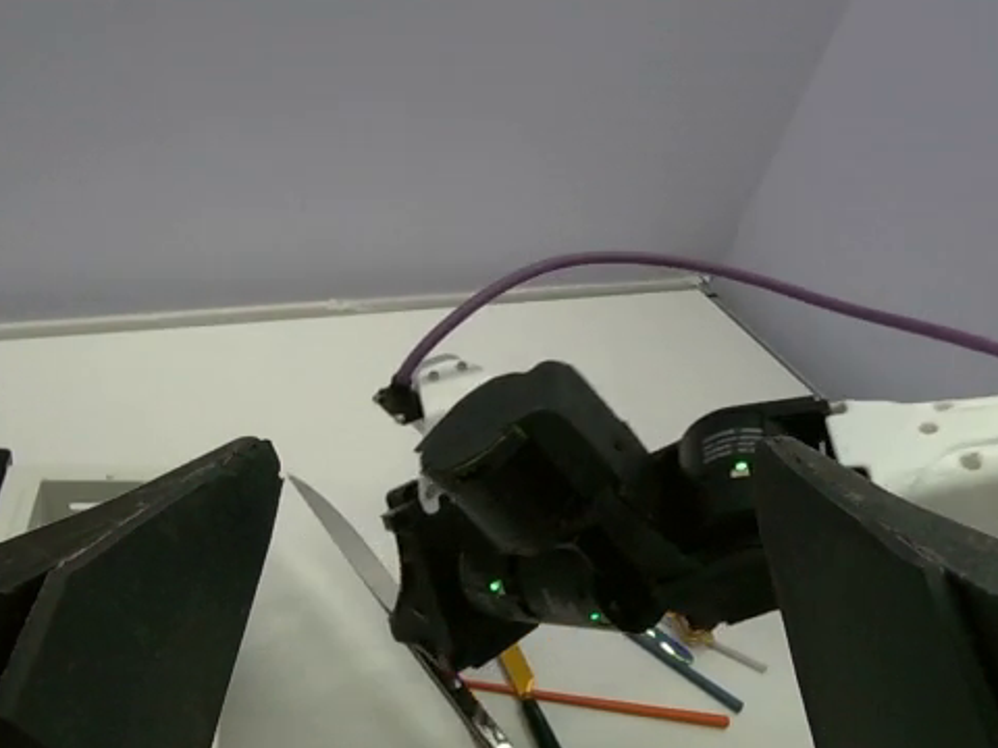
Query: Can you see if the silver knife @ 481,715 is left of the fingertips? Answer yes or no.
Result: Yes.
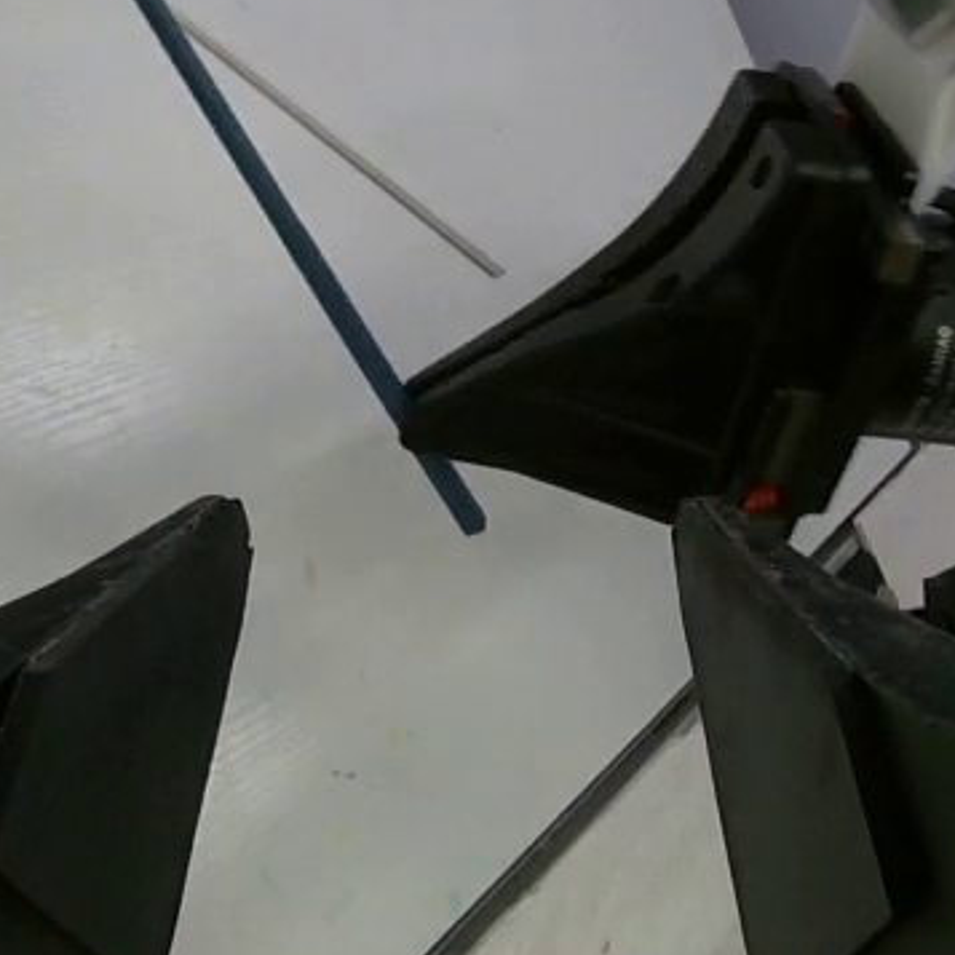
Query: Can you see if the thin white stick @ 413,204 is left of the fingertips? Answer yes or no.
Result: Yes.
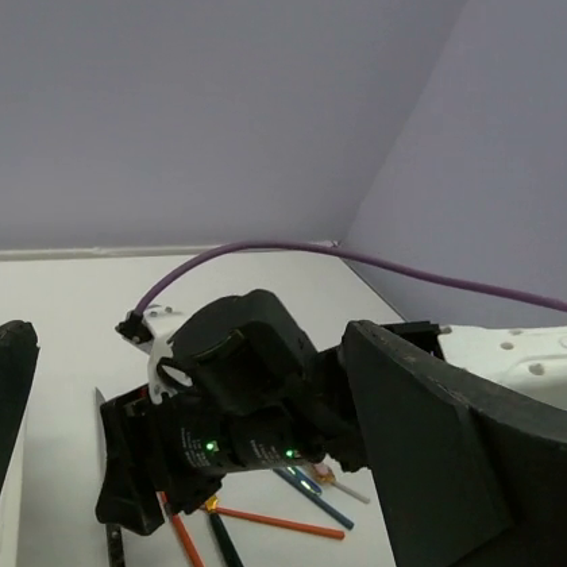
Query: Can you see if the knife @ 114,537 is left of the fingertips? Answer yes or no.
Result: Yes.
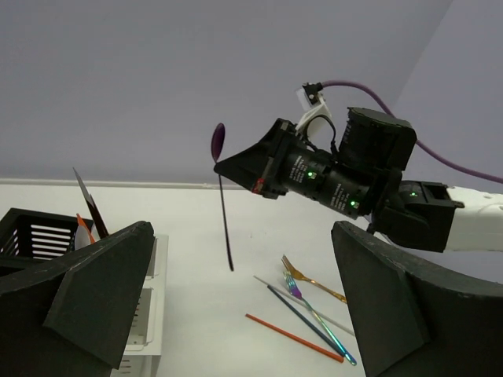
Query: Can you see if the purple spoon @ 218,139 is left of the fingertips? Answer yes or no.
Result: Yes.
